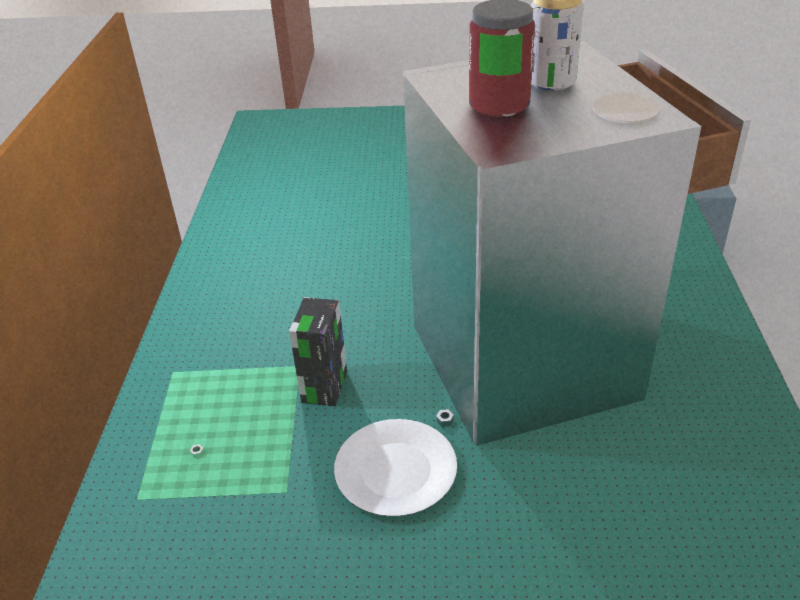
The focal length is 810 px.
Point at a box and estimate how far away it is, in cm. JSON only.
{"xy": [319, 351], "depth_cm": 133.8}
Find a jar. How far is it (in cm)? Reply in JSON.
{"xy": [501, 57], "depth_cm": 106.4}
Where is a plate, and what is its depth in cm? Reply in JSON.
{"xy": [395, 467], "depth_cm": 129.9}
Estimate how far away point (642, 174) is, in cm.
109.3
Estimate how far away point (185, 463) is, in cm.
133.0
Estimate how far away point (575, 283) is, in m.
1.18
